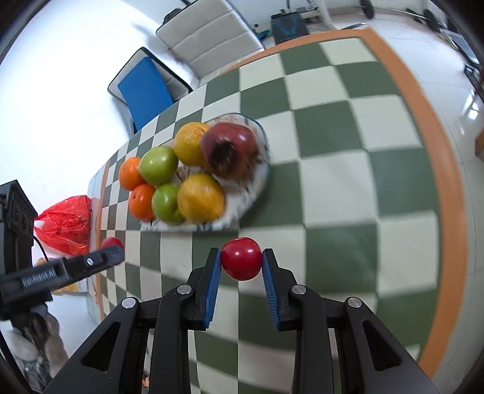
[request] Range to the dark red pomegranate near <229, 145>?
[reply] 6.9 inches
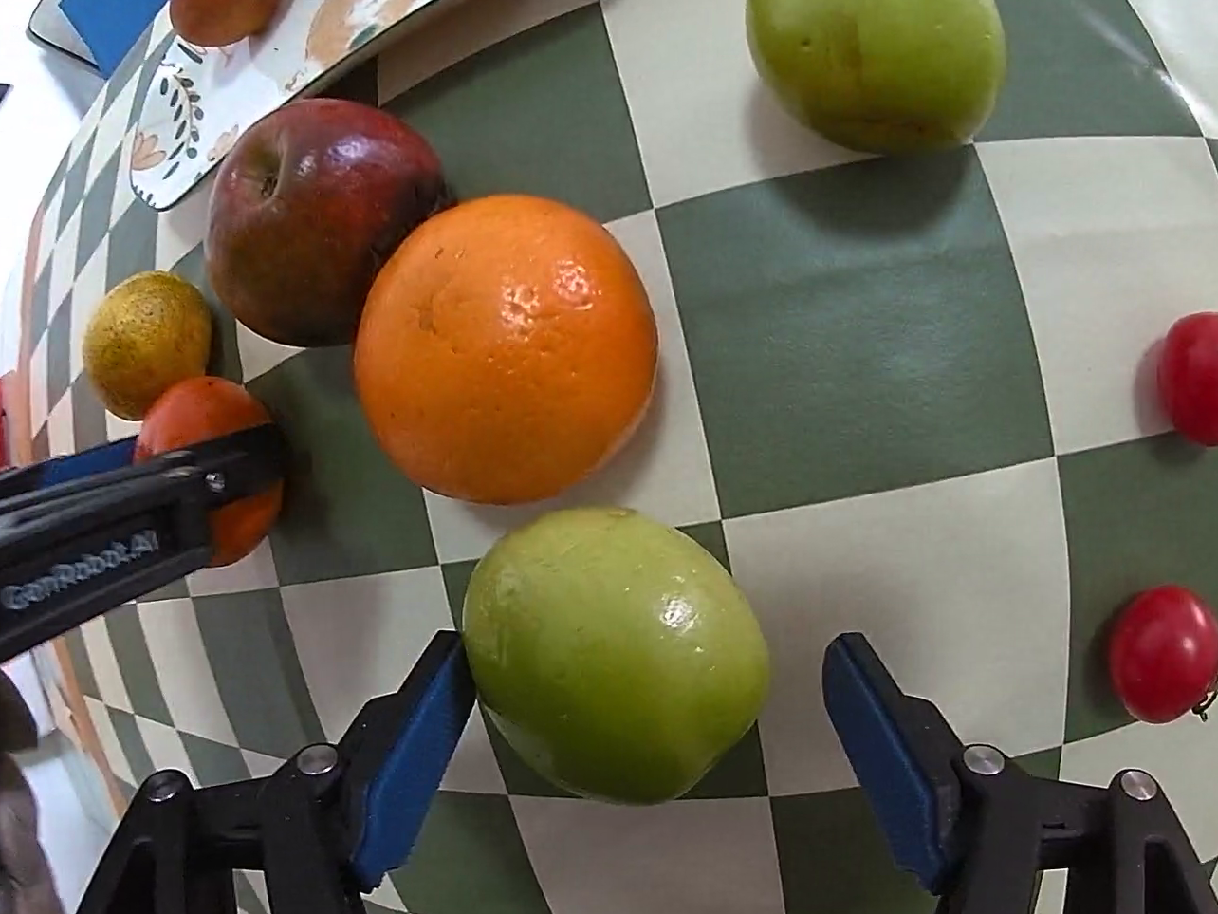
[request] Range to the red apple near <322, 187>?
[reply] 3.9 inches
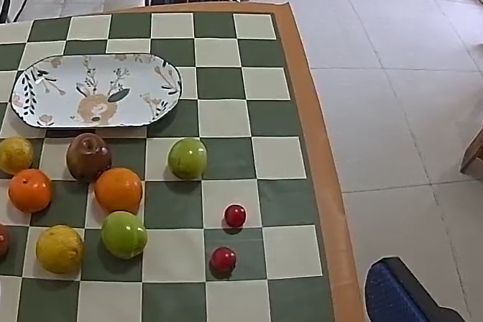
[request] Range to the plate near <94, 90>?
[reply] 28.6 inches
